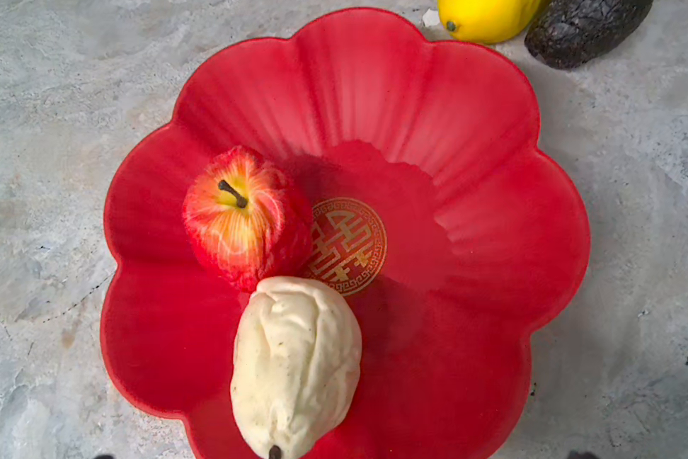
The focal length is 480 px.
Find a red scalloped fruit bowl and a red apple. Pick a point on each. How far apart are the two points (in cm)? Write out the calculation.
Red scalloped fruit bowl: at (449, 142), depth ~ 28.8 cm
Red apple: at (243, 217), depth ~ 23.3 cm
Offset in the image plane ~ 12.0 cm
Depth offset = 28.8 - 23.3 = 5.5 cm
Straight-line distance = sqrt(offset in the image plane**2 + depth offset**2) = sqrt(12.0**2 + 5.5**2) = 13.2 cm
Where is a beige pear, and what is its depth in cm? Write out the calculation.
Location: (296, 364)
Edge pixels: (230, 384), (352, 397)
Apparent span = sqrt((352 - 230)**2 + (397 - 384)**2) = 123 px
Real span ~ 5.4 cm
Depth = focal length * real span / apparent span = 480 * 5.4 / 123 = 21.1 cm
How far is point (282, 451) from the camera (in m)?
0.185
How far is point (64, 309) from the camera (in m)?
0.312
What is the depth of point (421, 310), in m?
0.265
